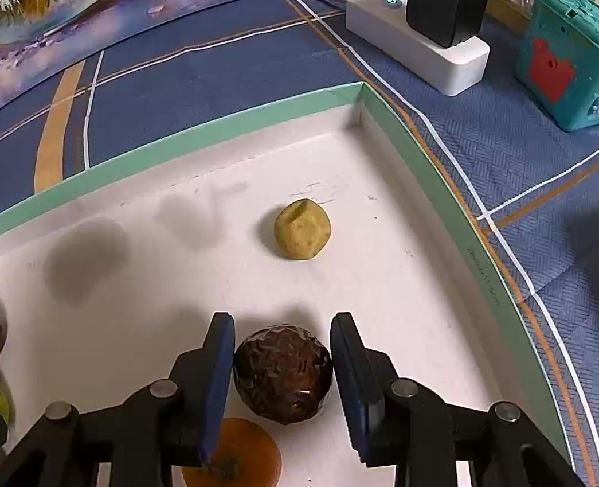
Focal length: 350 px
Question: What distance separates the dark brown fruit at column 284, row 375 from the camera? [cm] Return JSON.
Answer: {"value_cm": 9.7}

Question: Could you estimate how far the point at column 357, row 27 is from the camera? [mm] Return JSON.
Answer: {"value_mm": 240}

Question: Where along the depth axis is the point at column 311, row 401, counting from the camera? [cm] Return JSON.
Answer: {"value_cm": 9.8}

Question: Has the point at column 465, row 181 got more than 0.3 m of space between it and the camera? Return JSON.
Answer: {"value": false}

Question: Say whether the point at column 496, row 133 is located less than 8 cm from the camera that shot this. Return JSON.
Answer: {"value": false}

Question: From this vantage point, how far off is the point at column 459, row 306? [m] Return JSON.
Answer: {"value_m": 0.144}

